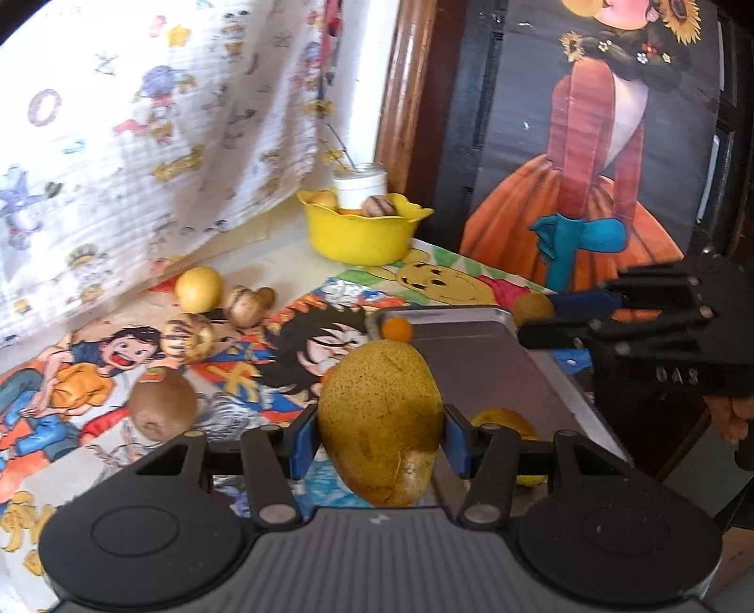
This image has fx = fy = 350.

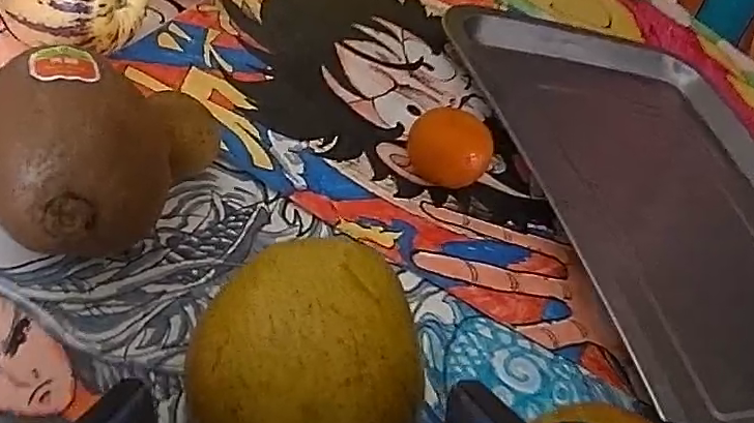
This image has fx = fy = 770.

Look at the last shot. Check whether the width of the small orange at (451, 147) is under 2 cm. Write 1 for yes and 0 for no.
0
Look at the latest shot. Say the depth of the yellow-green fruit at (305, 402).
Roughly 14.7 cm.
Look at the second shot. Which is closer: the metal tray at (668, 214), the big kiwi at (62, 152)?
The big kiwi.
